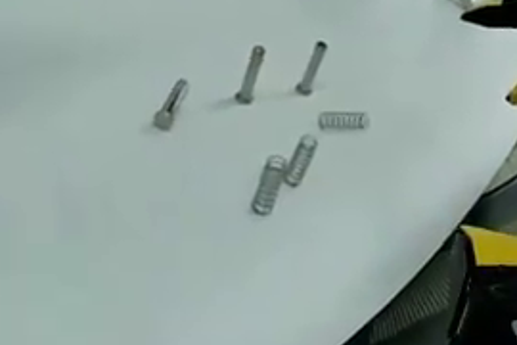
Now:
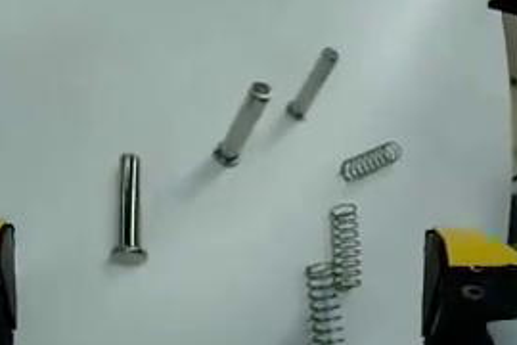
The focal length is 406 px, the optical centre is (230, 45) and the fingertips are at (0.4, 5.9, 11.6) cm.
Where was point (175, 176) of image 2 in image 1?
[207, 100]
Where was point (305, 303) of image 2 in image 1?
[259, 183]
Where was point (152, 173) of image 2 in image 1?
[194, 95]
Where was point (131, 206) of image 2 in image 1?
[174, 102]
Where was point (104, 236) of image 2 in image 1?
[150, 114]
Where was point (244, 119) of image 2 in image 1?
[251, 72]
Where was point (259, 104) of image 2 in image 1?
[258, 58]
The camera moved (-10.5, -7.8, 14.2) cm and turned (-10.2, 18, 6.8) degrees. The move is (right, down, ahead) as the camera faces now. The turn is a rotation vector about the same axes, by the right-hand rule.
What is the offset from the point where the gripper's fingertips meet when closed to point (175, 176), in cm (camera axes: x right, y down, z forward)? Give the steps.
In image 1: (207, 100)
Lens distortion: small
Without the rotation = (207, 100) rotated by (10.2, -18, -6.8) degrees = (76, 39)
Parallax in y = 39 − 176 = -137 px
Pixels from centre = 39 − 45 = -6 px
Depth = (focal length × move down − pixels from centre × move ahead) / parallax = (406 × (-7.8) − (-6) × 14.2) / (-137) = (-3166.8 − (-85.2)) / (-137) = -3081.6 / (-137) = 22.5 cm
Right of the camera ≈ -3.2 cm
Down from the camera ≈ 7.6 cm
Offset = (right, down, depth) − fingertips = (-3.2, 7.6, 22.5) − (0.4, 5.9, 11.6) = (-3.6, 1.7, 10.9) cm
Between the fingers? no
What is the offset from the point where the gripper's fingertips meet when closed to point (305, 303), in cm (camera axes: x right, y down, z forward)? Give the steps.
In image 1: (259, 183)
Lens distortion: too large to triangulate
Depth by eye ≈ 17.6 cm
Right of the camera ≈ 3.9 cm
Down from the camera ≈ 13.3 cm
Offset = (right, down, depth) − fingertips = (3.9, 13.3, 17.6) − (0.4, 5.9, 11.6) = (3.5, 7.4, 6.0) cm
Between the fingers? no
